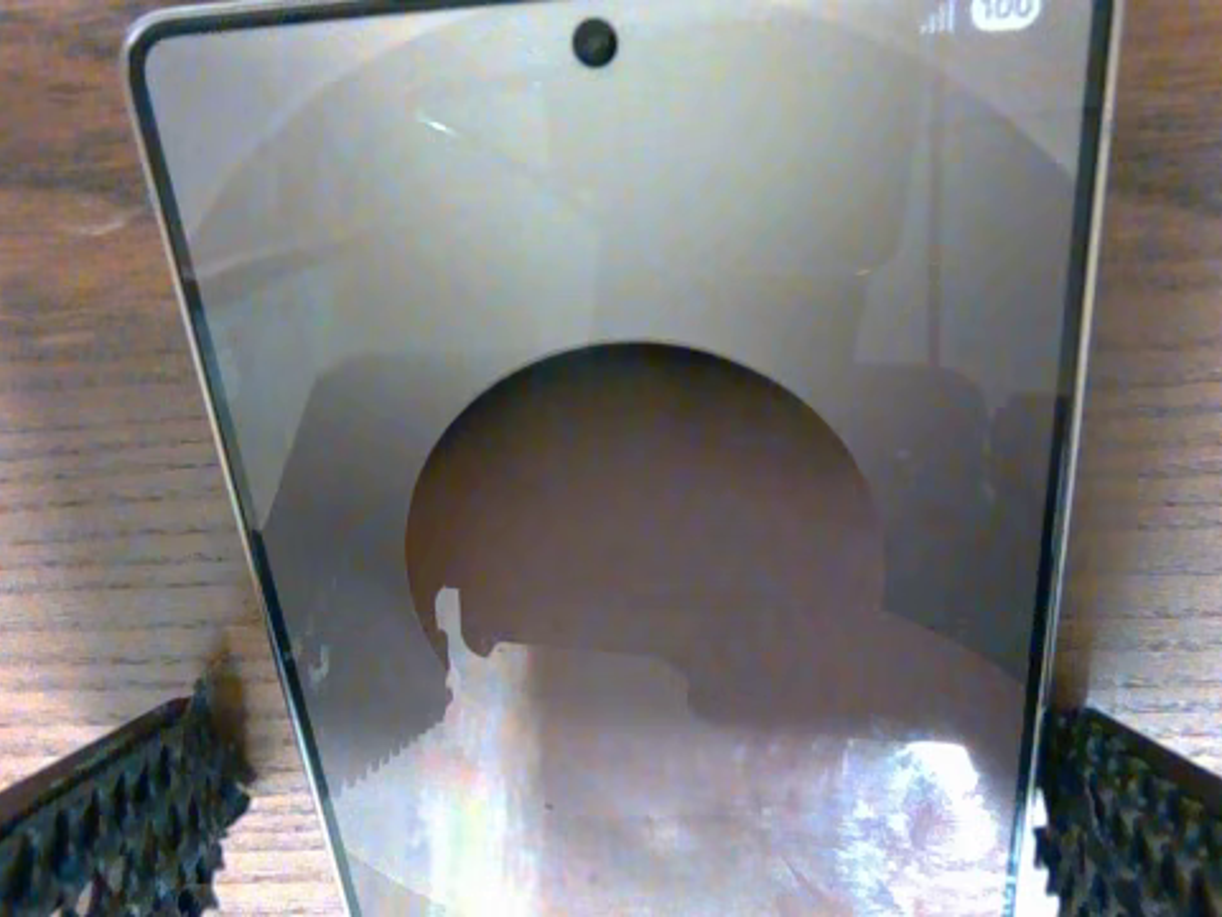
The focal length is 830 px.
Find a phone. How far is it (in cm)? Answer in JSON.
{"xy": [635, 263], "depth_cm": 6.8}
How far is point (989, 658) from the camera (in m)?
0.08
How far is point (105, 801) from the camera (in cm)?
7.2
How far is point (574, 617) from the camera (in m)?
0.08
